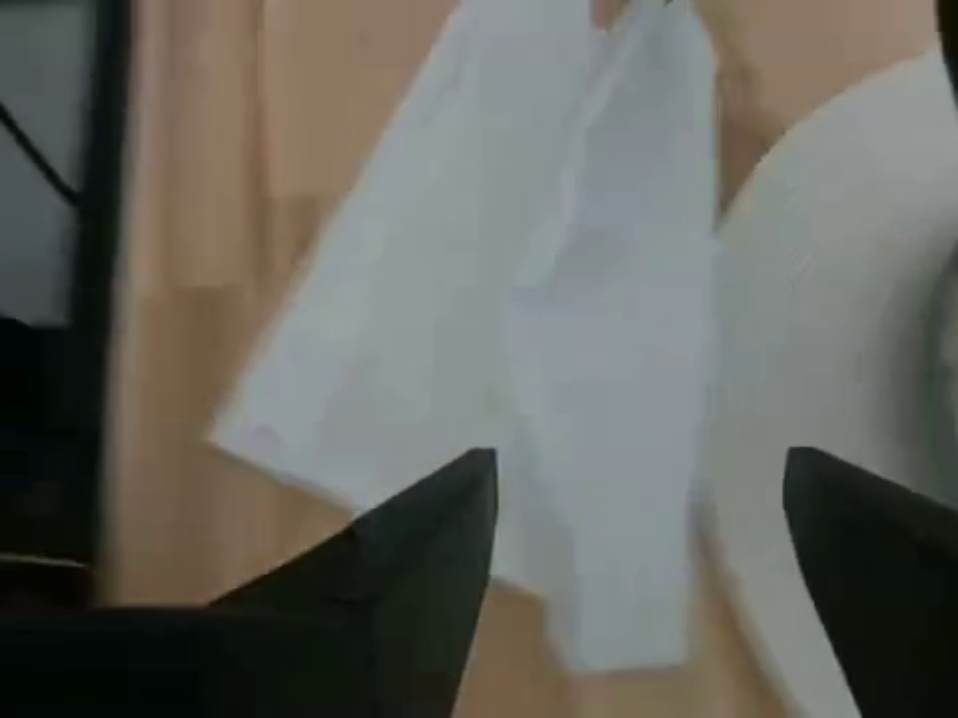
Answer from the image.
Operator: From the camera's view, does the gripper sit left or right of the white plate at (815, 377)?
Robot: Left
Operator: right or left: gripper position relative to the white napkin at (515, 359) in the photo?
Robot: Right
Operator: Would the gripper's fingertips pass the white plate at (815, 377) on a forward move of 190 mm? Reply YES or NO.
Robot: YES
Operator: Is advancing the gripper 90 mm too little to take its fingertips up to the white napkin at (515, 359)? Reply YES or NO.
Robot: YES
